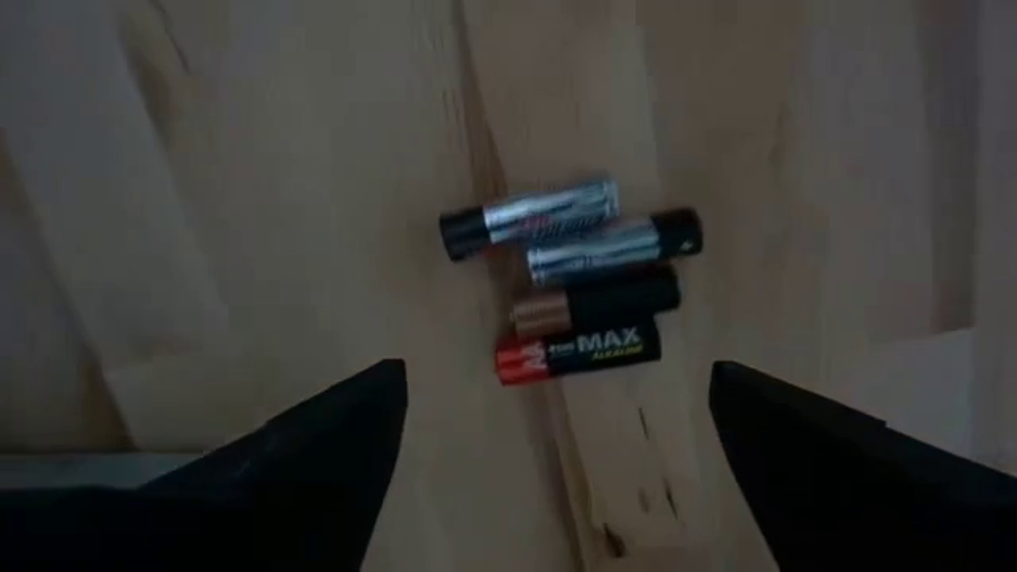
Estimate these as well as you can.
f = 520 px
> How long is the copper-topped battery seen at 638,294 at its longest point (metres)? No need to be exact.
0.05
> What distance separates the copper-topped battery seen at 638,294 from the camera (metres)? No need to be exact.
0.15
